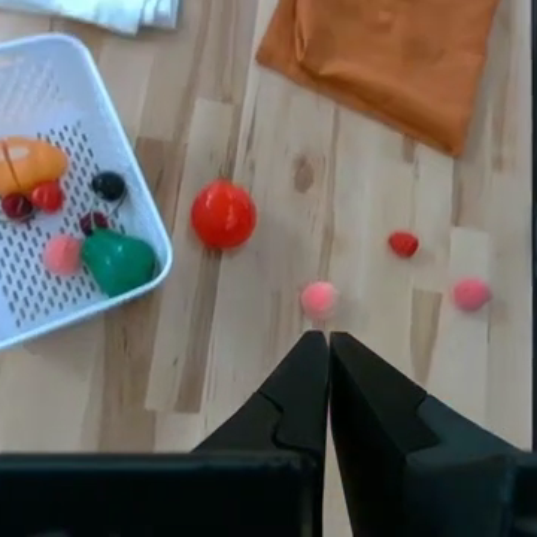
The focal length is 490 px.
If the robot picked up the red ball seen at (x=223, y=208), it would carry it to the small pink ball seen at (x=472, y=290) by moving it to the right in the frame.
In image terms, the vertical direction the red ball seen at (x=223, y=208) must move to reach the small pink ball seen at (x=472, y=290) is down.
